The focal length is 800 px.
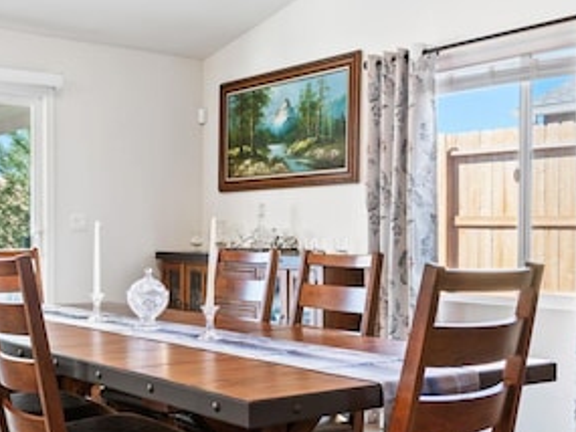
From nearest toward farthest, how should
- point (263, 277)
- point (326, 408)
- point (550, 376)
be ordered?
1. point (326, 408)
2. point (550, 376)
3. point (263, 277)

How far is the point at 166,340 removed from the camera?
2528 millimetres

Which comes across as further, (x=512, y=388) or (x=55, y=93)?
(x=55, y=93)

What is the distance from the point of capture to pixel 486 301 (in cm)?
427

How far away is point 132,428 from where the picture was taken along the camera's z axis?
2.34 metres

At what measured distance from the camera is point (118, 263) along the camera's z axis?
5618 mm

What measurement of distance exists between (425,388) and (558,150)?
2.66 m

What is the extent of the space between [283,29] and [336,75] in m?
0.65

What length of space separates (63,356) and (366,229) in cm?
283

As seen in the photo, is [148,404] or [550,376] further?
[148,404]

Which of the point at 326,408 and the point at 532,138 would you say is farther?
the point at 532,138

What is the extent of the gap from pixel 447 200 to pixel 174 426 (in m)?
2.50

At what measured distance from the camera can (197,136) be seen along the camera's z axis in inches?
241

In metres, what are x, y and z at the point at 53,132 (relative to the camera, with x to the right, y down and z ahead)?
(-1.58, -0.57, 5.27)

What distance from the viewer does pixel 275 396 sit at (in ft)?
5.46

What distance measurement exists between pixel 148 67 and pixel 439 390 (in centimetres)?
453

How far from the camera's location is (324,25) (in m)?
5.14

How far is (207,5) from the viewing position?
5.25m

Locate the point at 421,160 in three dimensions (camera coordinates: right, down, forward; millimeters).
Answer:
(713, -298, 4441)

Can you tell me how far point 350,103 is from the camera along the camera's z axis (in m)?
4.92

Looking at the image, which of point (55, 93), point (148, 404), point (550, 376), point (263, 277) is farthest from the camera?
point (55, 93)

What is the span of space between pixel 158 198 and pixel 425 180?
2.21 meters

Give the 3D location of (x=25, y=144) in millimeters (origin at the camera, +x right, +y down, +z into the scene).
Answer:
(-1756, -481, 5209)
